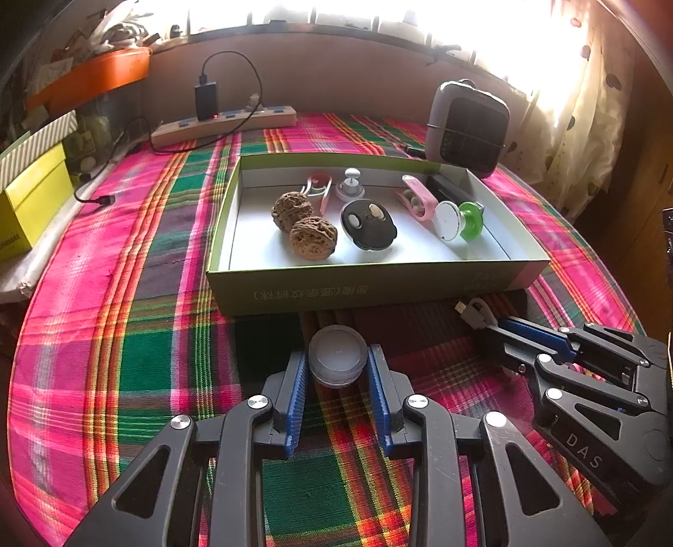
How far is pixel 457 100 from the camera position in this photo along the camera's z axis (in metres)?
0.239

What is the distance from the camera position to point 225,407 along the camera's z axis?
0.347 feet

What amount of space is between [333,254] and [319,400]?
0.097 meters

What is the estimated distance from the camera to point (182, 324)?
0.130 metres

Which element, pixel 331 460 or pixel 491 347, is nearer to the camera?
pixel 331 460

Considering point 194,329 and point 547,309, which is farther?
point 547,309

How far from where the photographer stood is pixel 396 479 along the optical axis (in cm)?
9.2

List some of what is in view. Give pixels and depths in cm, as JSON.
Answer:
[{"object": "shallow green-walled box", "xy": [371, 286], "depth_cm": 13.5}, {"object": "white-and-green spool", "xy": [459, 216], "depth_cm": 17.7}, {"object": "small grey heater", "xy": [466, 126], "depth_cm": 26.1}, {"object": "power strip", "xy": [223, 125], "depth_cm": 33.2}, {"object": "small round white jar", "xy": [338, 354], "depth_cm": 11.2}, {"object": "plaid cloth", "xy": [125, 337], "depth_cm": 11.7}]

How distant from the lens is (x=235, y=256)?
163 millimetres

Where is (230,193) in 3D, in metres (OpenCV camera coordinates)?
(-0.075, -0.065, 0.165)

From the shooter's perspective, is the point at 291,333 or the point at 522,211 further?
the point at 522,211

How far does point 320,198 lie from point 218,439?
181mm

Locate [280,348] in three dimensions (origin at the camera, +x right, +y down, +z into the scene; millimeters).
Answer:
(-29, 32, 130)

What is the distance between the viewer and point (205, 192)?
0.218 meters

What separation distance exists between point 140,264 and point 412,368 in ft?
0.646

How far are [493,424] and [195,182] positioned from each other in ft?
0.989

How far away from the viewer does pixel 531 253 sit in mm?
175

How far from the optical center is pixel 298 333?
0.138m
